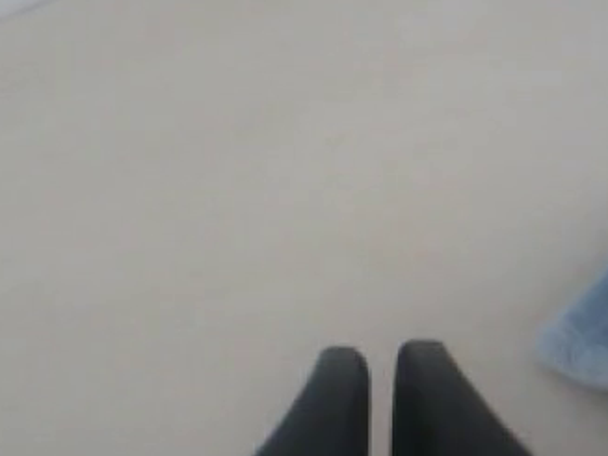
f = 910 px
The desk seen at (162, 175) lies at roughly 576 millimeters from the camera.
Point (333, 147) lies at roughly 535 millimeters from the camera.
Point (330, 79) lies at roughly 566 millimeters from the camera.
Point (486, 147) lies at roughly 494 millimeters from the camera.
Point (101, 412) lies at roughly 499 millimeters from the camera.
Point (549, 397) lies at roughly 410 millimeters from the camera.
